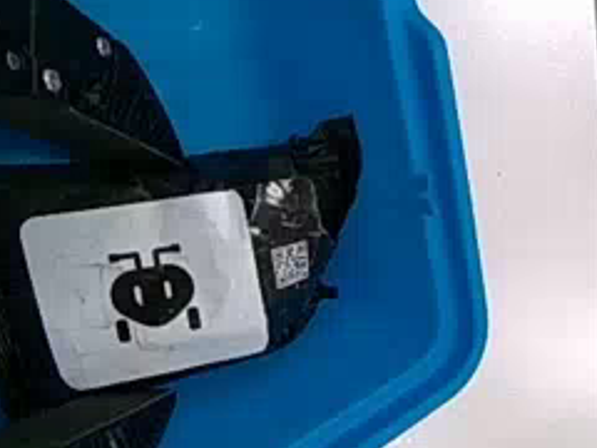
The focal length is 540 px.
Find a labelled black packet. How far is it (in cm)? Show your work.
Position in the image: (140, 275)
Edges: (135, 172), (159, 378)
Size in the image = √((159 - 135)² + (378 - 172)²) = 207 px
Physical size ≈ 6.3 cm
Depth = focal length · physical size / size in the image = 540 · 6.3 / 207 = 16.4 cm
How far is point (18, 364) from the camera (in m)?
0.159
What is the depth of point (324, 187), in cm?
18.7
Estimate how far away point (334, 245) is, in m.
0.199
